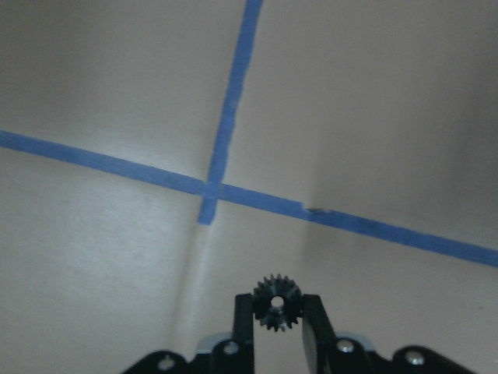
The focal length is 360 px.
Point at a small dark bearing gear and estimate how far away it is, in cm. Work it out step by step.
Location: (277, 298)
Opposite edges: (277, 276), (277, 330)
Size in pixels = 330 - 276 = 54 px
Real size ≈ 2.2 cm
Depth = focal length * real size / size in pixels = 360 * 2.2 / 54 = 14.7 cm
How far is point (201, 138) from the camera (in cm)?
21.6
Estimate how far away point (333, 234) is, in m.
0.217
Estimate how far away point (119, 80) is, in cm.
21.6
